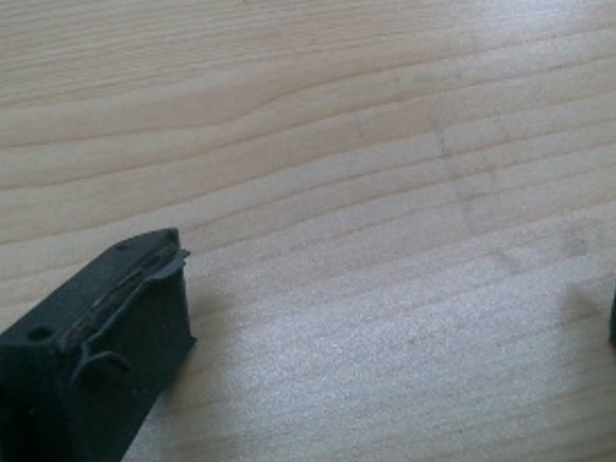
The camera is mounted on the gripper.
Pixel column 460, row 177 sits 0.12m from the camera.
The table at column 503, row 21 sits 0.14m from the camera.
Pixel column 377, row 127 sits 0.13m from the camera.
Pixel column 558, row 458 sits 0.09m from the camera.
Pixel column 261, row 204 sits 0.12m from the camera.
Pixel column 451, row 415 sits 0.09m from the camera.
